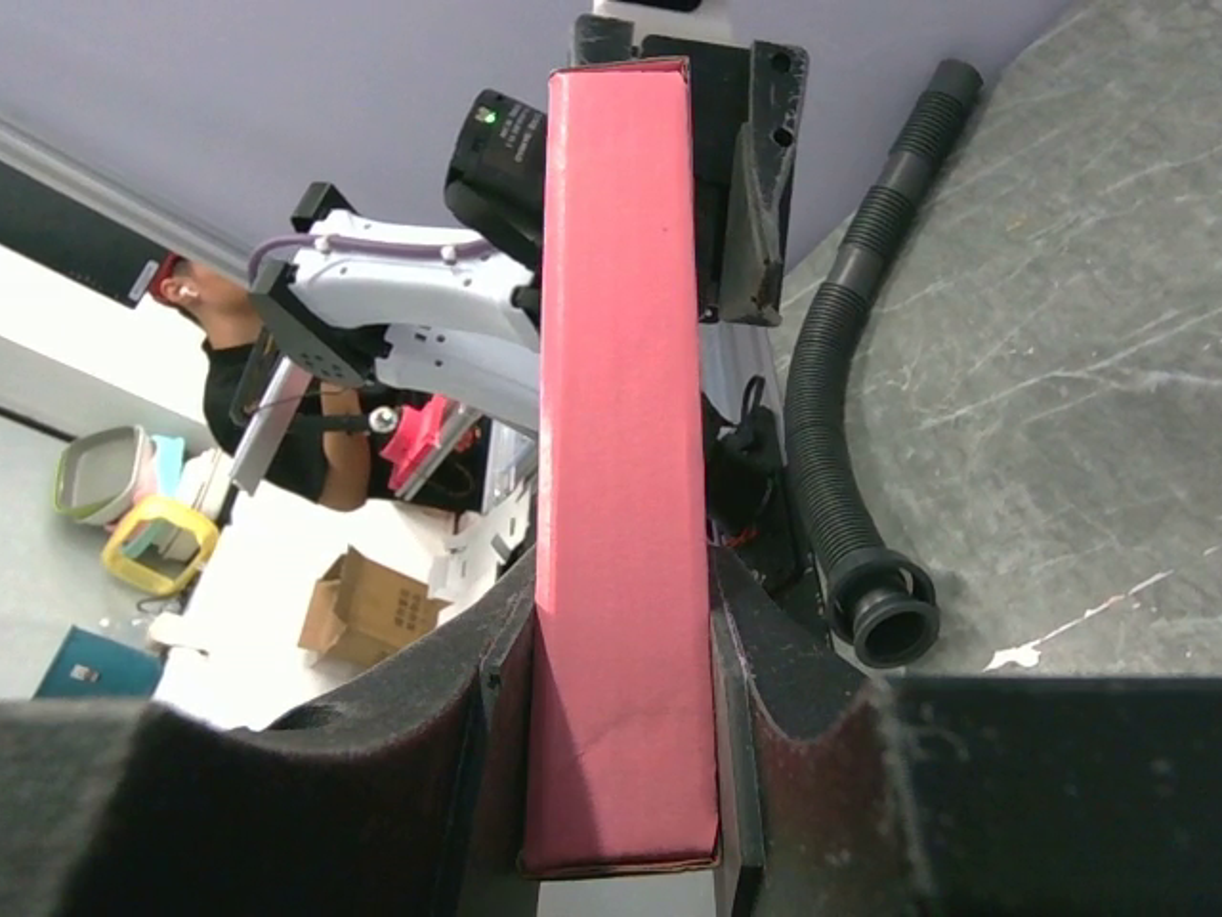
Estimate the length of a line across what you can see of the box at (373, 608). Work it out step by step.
Real size: about 33.1 cm
Opposite edges: (348, 661), (392, 570)
Size in pixels = sqrt((392 - 348)^2 + (661 - 570)^2) = 101 px
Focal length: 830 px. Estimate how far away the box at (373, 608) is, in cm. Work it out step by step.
Distance = focal length * real size / size in pixels = 830 * 33.1 / 101 = 272.0 cm
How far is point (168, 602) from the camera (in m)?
2.882
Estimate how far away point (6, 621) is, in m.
2.634
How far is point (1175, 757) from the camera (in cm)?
3.2
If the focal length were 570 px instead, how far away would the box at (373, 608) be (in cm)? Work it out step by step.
Distance = focal length * real size / size in pixels = 570 * 33.1 / 101 = 186.8 cm
